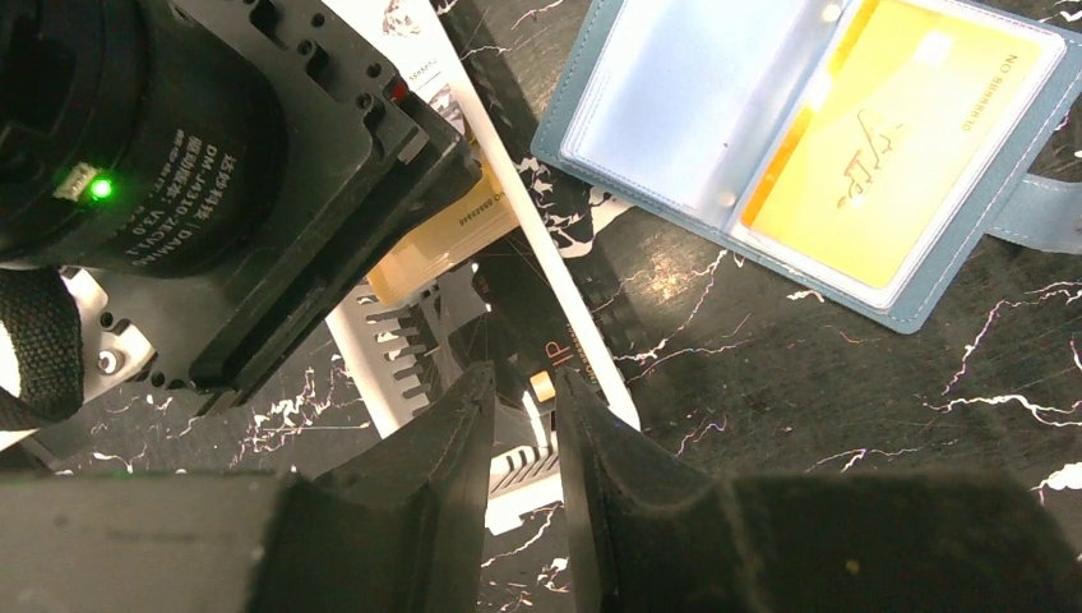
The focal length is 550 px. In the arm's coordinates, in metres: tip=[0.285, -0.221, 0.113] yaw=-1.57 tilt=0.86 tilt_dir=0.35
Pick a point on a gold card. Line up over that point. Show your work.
Gold card: at (861, 184)
Going straight down, the gripper lands at: (607, 336)
Offset right in the image ≈ 0.091 m
Offset up in the image ≈ 0.059 m
Image right, in the arm's axes = (cos(yaw), sin(yaw)) = (cos(-1.57), sin(-1.57)) = (0.001, -1.000)
Image up, in the arm's axes = (-sin(yaw), cos(yaw)) = (1.000, 0.001)
Move = offset right × image right + offset up × image up = 0.091 × (0.001, -1.000) + 0.059 × (1.000, 0.001) = (0.059, -0.091) m
Goal = tip + move = (0.285, -0.221) + (0.059, -0.091) = (0.344, -0.312) m
Distance to move = √(0.059² + (-0.091)²) = 0.108 m
Lined up to begin with (within 0.02 m)? 0.108 ≥ 0.02, so no
